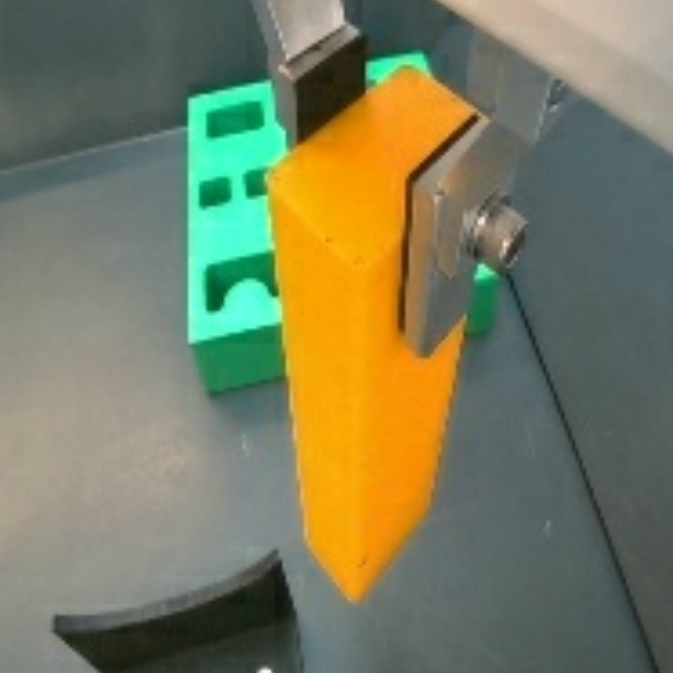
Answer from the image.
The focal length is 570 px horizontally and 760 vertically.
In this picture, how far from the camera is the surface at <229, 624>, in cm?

33.2 centimetres

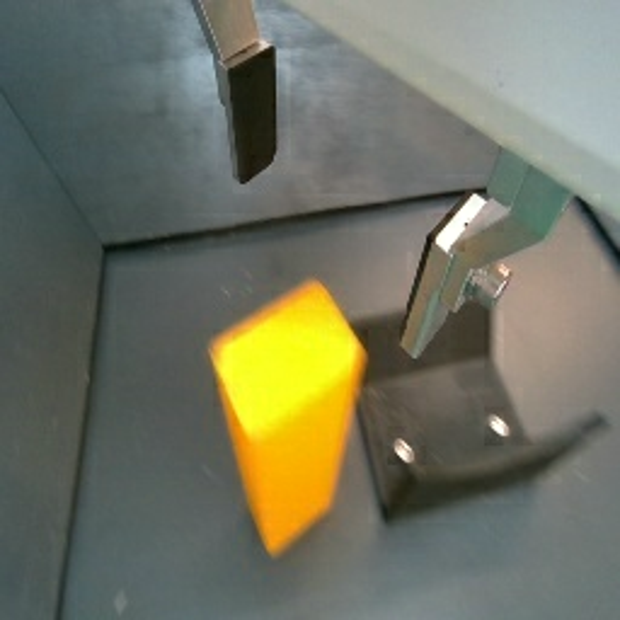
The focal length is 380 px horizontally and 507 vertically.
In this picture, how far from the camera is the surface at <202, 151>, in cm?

35.8 centimetres

